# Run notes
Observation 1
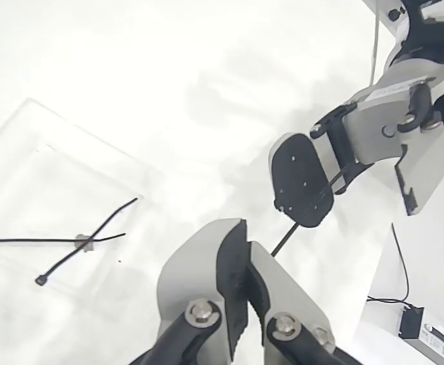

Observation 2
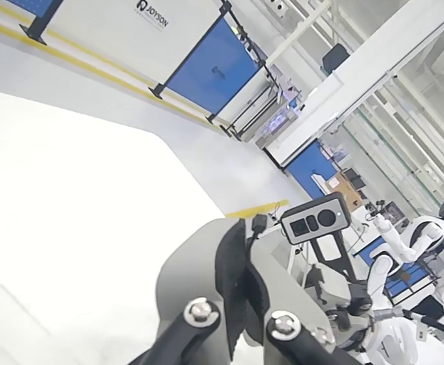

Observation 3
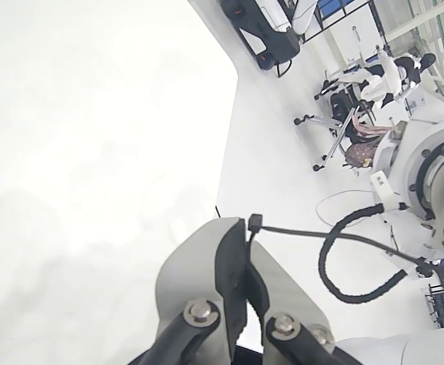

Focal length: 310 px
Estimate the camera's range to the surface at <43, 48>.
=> 31.3 centimeters.
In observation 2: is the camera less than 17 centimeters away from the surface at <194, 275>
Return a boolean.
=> True
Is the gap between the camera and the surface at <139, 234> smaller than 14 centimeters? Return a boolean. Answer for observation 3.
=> False
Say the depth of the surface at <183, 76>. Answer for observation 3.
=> 49.5 centimeters.
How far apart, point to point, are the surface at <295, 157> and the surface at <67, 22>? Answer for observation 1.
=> 23.0 centimeters.
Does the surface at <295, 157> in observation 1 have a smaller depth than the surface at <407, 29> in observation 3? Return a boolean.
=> True
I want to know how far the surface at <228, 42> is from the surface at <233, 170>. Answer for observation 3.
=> 109.7 centimeters.
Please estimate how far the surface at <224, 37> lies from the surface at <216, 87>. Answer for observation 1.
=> 7.2 centimeters.
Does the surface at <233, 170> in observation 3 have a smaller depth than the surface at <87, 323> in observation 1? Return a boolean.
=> False
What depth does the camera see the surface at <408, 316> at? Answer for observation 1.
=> 108.9 centimeters.
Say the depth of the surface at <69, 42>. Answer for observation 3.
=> 34.2 centimeters.
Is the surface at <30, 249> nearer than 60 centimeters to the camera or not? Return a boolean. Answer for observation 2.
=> True
